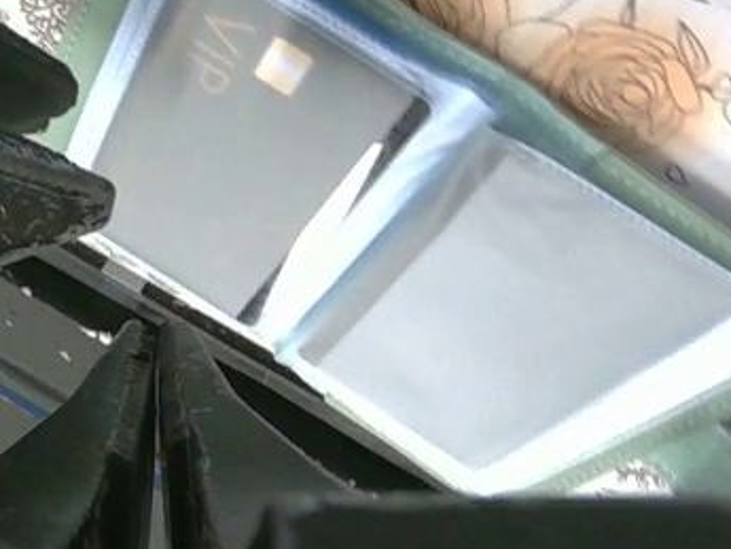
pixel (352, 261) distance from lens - 21.3cm
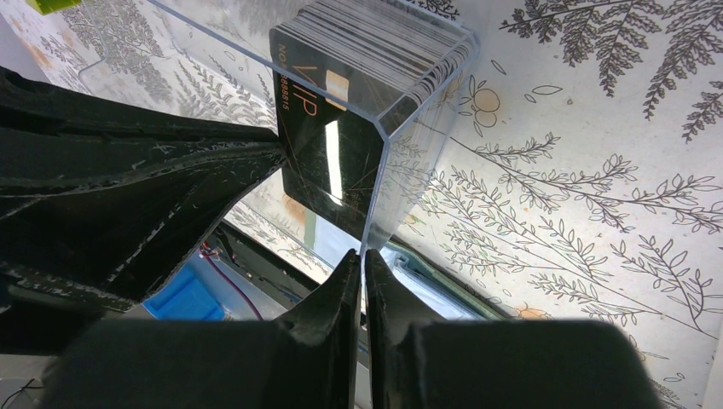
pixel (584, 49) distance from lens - 11.0cm
